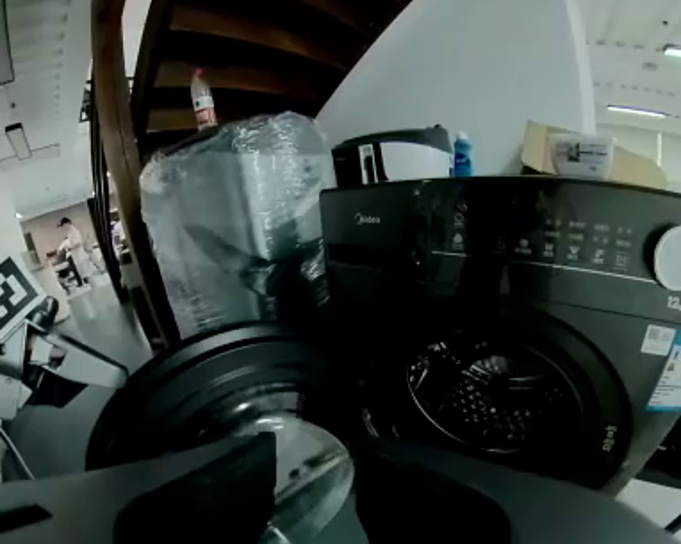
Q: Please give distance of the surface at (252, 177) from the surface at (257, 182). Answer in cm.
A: 2.0cm
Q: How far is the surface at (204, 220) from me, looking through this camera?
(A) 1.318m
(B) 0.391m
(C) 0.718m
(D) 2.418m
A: C
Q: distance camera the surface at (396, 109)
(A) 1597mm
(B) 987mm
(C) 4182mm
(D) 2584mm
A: A
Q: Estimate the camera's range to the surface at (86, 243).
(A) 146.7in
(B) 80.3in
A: A
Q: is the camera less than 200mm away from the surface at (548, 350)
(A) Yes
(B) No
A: B
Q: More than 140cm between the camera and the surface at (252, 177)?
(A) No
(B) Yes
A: A
